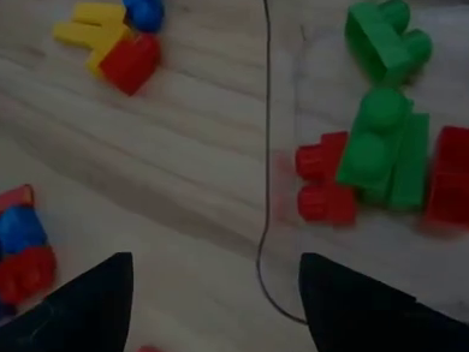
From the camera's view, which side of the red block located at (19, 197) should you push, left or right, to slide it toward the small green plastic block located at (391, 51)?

Left.

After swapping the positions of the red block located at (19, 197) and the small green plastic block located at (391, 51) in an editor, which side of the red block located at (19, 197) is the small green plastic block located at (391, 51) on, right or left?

Left.

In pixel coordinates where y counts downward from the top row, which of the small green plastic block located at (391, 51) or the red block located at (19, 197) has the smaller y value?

The small green plastic block.

